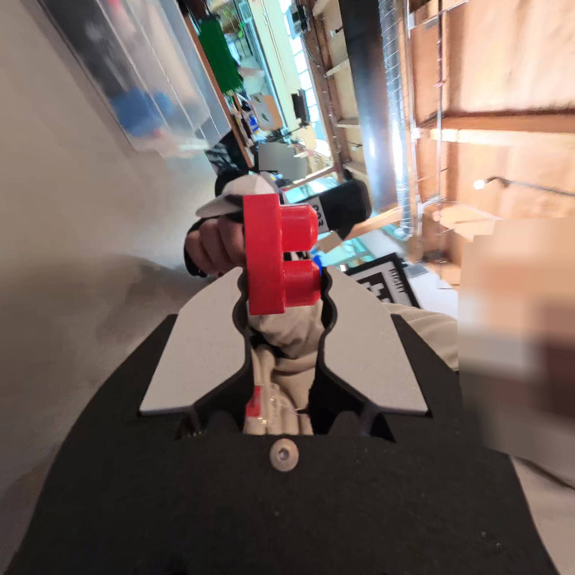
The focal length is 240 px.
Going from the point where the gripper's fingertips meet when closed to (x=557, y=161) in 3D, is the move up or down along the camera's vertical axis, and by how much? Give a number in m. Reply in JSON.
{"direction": "up", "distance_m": 1.232}

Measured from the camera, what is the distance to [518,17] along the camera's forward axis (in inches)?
87.91

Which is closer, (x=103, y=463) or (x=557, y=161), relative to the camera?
(x=103, y=463)

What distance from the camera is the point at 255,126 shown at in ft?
8.423

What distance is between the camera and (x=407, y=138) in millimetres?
3436

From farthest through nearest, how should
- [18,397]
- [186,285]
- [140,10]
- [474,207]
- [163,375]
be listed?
[474,207]
[140,10]
[186,285]
[18,397]
[163,375]

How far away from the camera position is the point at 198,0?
14.128 feet

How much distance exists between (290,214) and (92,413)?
110 mm

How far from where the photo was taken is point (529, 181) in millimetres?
2709

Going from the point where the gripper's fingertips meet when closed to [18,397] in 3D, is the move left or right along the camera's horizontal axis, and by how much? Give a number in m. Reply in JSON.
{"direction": "left", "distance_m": 0.117}

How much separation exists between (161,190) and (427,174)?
488.3 cm

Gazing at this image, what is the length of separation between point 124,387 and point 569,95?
365.4 centimetres

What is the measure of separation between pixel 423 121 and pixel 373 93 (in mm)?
874

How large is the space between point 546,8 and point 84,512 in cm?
382.3

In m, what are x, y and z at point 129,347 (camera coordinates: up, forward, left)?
(-0.043, 0.172, 0.113)

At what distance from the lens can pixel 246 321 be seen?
107 millimetres

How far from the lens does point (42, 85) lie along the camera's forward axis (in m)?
0.189

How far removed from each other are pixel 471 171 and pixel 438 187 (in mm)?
589

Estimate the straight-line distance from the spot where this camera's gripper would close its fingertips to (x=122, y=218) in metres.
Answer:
0.174

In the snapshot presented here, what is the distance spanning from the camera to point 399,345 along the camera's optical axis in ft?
0.259

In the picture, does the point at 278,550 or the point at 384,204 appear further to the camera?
the point at 384,204

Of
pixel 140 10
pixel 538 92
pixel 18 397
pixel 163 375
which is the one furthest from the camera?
pixel 538 92

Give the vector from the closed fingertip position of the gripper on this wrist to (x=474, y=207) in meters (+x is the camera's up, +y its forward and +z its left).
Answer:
(1.195, 3.511, -2.830)

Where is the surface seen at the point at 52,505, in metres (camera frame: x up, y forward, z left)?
(-0.041, 0.045, 0.044)

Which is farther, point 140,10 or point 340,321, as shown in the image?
point 140,10

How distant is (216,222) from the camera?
23.6 cm

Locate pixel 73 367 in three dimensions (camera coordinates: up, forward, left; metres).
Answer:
(-0.044, 0.132, 0.117)
